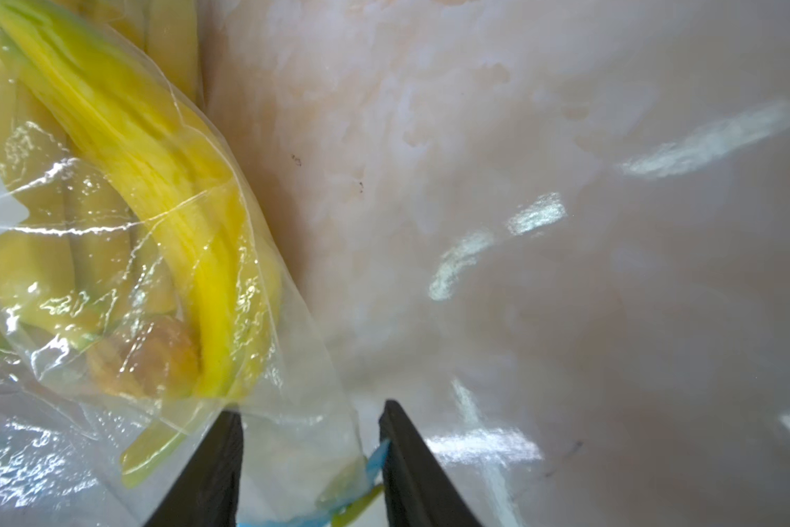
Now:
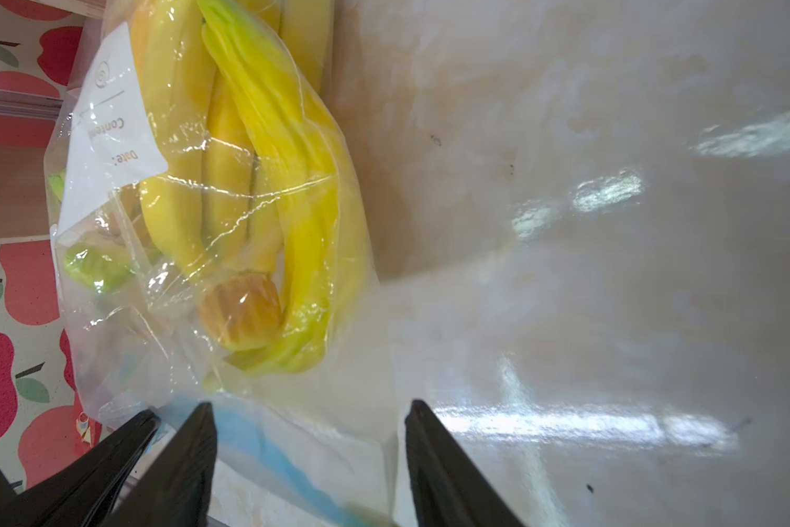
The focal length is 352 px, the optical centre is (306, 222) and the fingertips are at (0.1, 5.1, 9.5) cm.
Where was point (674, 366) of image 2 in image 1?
[518, 388]
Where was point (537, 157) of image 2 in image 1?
[381, 173]
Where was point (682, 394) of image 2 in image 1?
[526, 416]
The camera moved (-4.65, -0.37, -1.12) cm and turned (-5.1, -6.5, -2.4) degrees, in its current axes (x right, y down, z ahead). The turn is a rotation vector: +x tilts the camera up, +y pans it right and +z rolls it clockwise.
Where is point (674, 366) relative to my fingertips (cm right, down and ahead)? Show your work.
Same point in image 1: (518, 388)
Lens distortion: small
With the camera's turn undone = (518, 388) rotated by (5.1, 6.5, 2.4) degrees = (560, 372)
Parallax in x = 560 - 674 = -114 px
Pixels from centre = 560 - 306 = 254 px
Depth = (focal length * move right - pixels from centre * move ahead) / parallax = (352 * (-4.65) - 254 * (-1.12)) / (-114) = (-1636.8 - (-284.48)) / (-114) = -1352.32 / (-114) = 11.9 cm
Right of the camera: about 12.5 cm
Down from the camera: about 4.6 cm
Offset = (right, down, depth) - fingertips = (12.5, 4.6, 11.9) - (0.1, 5.1, 9.5) = (12.4, -0.5, 2.4) cm
Would the fingertips close on that exact spot? no
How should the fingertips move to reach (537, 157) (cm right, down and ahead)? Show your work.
Same point in image 1: (381, 173)
Lens distortion: small
With the camera's turn undone = (381, 173) rotated by (5.1, 6.5, 2.4) degrees = (428, 143)
Parallax in x = 428 - 537 = -109 px
Pixels from centre = 428 - 306 = 122 px
Depth = (focal length * move right - pixels from centre * move ahead) / parallax = (352 * (-4.65) - 122 * (-1.12)) / (-109) = (-1636.8 - (-136.64)) / (-109) = -1500.16 / (-109) = 13.8 cm
Right of the camera: about 9.1 cm
Down from the camera: about -2.4 cm
Offset = (right, down, depth) - fingertips = (9.1, -2.4, 13.8) - (0.1, 5.1, 9.5) = (9.0, -7.5, 4.3) cm
Would the fingertips close on that exact spot? no
